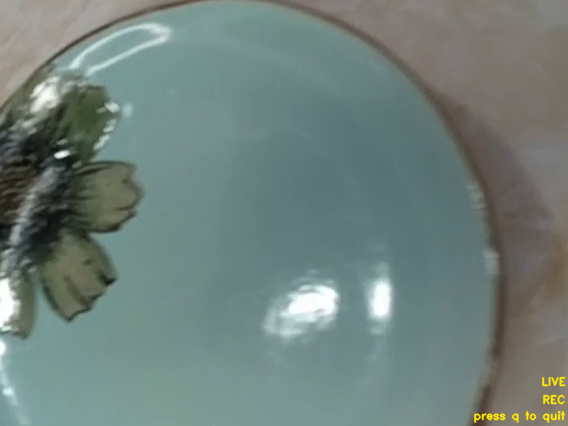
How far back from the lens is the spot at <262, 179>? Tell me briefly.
0.195m.
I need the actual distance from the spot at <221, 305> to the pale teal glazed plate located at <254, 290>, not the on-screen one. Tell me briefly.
0.012m
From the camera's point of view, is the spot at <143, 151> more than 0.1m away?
yes
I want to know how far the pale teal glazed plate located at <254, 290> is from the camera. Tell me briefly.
Looks like 0.192m.
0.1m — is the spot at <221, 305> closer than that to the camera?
no
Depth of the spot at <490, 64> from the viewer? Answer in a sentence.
The spot at <490, 64> sits about 0.233m away.
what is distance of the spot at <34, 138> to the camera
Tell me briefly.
Maybe 0.217m.
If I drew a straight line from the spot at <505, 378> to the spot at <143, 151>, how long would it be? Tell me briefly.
Approximately 0.152m.
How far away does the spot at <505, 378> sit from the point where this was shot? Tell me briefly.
0.211m or so.
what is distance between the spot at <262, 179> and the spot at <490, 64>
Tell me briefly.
0.108m or so.
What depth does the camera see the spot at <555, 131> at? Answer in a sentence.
I'd estimate 0.222m.
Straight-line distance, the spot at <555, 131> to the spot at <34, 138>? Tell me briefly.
Around 0.195m, point to point.
